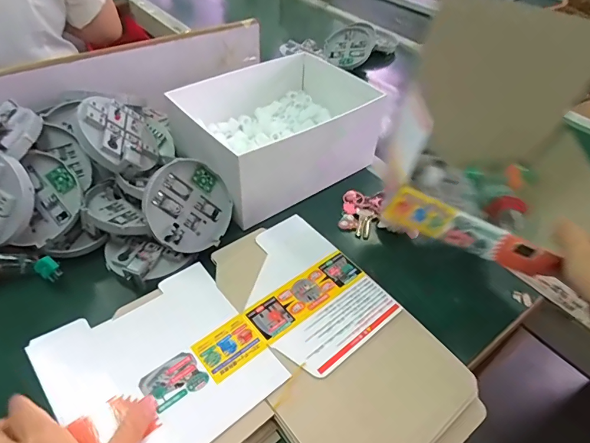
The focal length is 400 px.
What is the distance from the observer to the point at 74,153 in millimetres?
490

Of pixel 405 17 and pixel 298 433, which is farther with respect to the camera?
pixel 405 17

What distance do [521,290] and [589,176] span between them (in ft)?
0.478

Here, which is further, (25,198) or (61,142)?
(61,142)

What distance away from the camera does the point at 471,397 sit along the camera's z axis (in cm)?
38.0

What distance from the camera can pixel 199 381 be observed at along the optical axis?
35.2 cm

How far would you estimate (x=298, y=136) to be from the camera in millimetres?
642

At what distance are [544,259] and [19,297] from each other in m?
0.545

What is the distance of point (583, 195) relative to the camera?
396 millimetres

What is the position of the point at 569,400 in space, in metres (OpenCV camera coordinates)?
(0.543, 0.354, 0.795)

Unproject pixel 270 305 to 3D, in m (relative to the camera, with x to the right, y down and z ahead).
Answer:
(-0.025, 0.085, 0.411)

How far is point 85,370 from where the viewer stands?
0.350 m

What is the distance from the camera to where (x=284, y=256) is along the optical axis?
1.493 ft

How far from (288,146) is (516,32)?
1.129ft

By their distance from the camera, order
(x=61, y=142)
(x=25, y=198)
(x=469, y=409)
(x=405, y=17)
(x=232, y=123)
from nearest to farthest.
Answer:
(x=469, y=409) → (x=25, y=198) → (x=61, y=142) → (x=232, y=123) → (x=405, y=17)

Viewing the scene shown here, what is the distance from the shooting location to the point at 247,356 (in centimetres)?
37.0

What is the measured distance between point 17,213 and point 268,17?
143.6cm

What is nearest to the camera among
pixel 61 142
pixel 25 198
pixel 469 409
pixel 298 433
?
pixel 298 433

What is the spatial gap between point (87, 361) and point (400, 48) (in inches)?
37.81

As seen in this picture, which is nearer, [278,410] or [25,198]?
[278,410]

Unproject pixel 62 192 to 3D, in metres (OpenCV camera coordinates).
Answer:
(-0.264, -0.033, 0.457)

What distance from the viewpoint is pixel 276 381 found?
354mm

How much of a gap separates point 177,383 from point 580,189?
1.393ft
